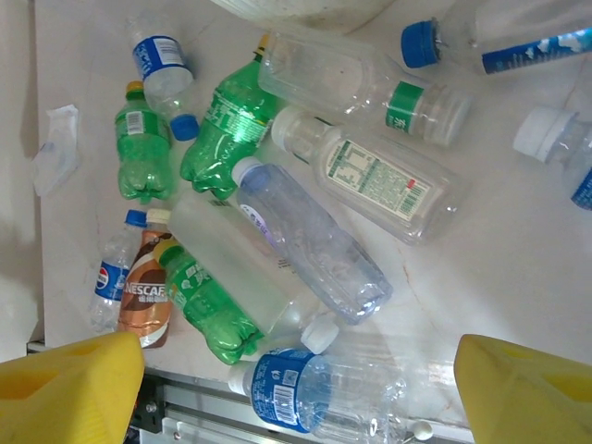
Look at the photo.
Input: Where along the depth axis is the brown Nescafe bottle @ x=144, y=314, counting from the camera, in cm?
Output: 40.8 centimeters.
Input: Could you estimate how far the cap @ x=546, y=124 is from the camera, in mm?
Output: 207 millimeters.
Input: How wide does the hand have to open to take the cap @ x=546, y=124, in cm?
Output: 2.0 centimeters.
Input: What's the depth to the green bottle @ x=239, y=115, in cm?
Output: 33.2 centimeters.
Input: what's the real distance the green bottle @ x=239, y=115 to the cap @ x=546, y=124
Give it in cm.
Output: 23.6 centimeters.
